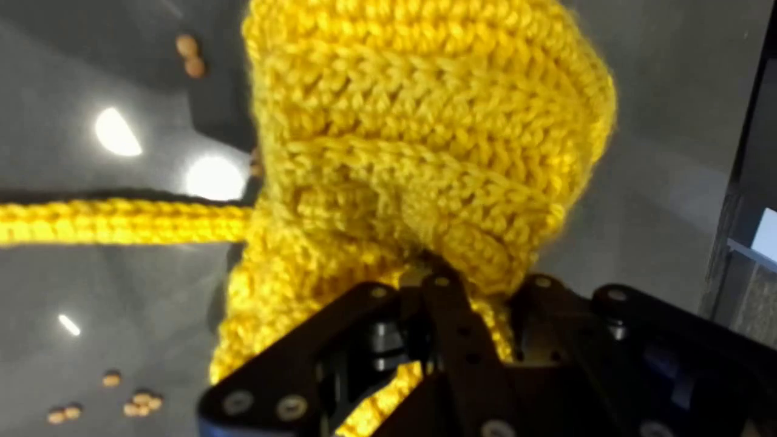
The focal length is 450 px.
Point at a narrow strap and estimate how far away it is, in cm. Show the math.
Location: (121, 223)
Edges: (125, 199), (125, 244)
Size in pixels = 244 - 199 = 45 px
True size: about 1.5 cm
Depth = focal length * true size / size in pixels = 450 * 1.5 / 45 = 15.0 cm
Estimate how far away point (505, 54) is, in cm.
11.9
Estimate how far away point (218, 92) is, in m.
0.140
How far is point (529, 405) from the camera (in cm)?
8.2
